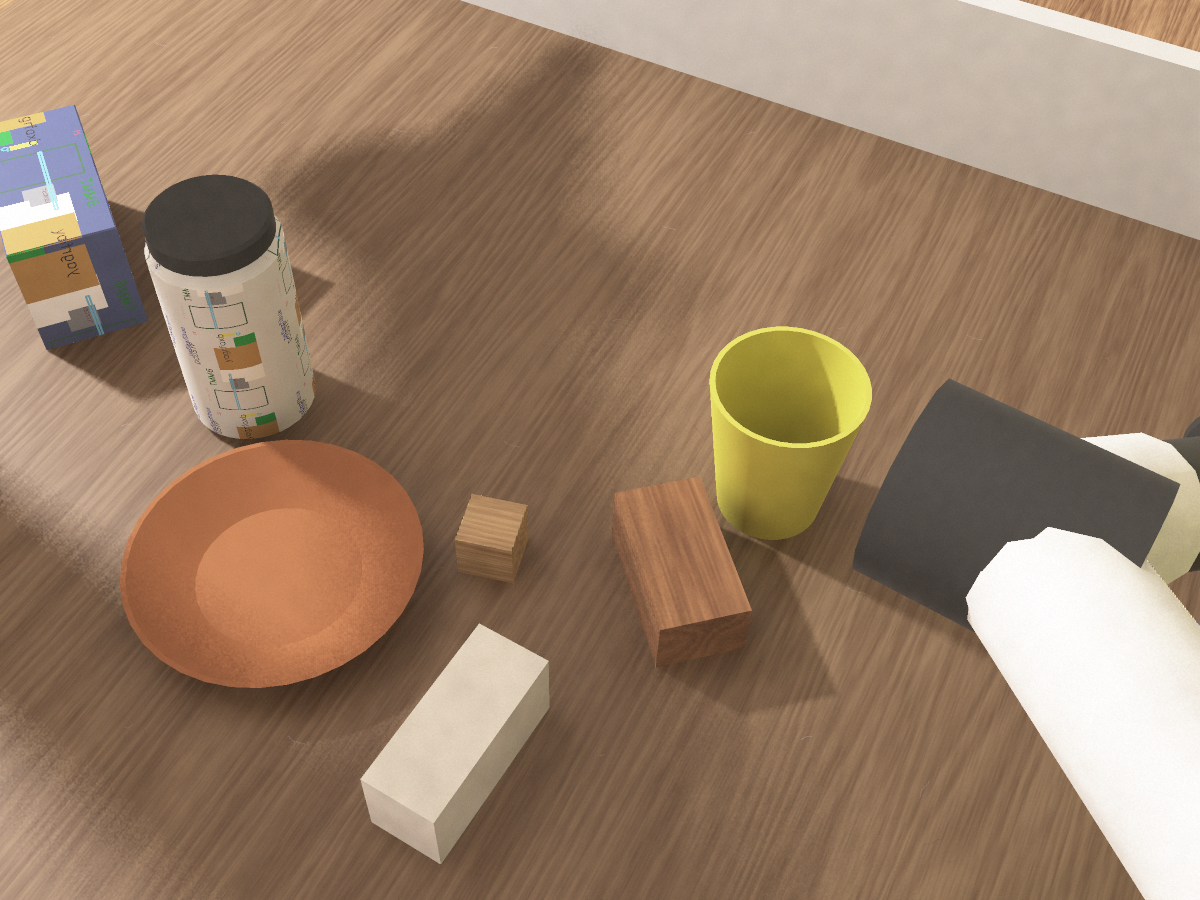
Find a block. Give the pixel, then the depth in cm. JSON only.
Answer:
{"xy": [492, 538], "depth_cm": 72.1}

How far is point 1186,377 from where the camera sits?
0.851 metres

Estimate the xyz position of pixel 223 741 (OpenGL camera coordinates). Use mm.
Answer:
(-190, -147, -678)

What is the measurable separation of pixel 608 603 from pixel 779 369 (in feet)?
0.528

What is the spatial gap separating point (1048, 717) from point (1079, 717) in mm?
15

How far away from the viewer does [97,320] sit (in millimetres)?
841

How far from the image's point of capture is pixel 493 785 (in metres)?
0.663

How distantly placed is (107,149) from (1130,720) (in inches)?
32.28

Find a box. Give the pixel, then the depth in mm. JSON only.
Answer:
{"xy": [62, 231], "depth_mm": 793}

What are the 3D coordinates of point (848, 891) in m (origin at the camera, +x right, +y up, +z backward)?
(0.118, -0.209, -0.637)

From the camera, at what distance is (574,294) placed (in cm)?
88.4

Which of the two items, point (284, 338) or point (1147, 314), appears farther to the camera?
point (1147, 314)

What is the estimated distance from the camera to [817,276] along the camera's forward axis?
35.45 inches

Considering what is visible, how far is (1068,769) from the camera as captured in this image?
0.420 m

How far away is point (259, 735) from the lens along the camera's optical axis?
681 millimetres

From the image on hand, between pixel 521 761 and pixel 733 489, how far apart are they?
186mm

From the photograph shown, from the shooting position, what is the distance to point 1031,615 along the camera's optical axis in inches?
17.05

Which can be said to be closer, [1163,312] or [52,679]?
[52,679]
